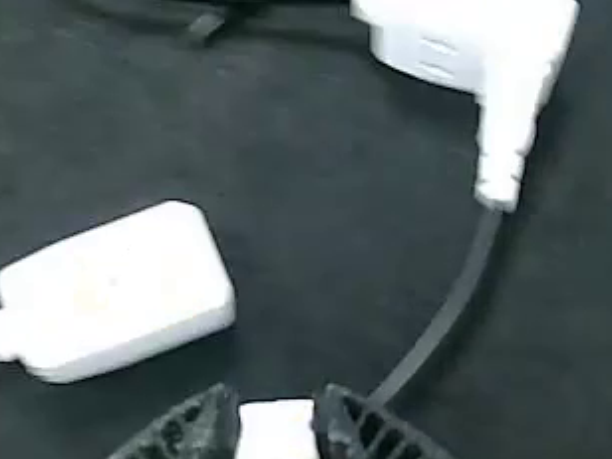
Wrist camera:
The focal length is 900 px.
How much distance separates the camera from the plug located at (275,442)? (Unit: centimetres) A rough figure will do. Around 13 cm
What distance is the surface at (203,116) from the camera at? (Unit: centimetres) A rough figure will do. Around 26 cm
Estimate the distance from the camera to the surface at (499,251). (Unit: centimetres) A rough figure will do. Around 24 cm
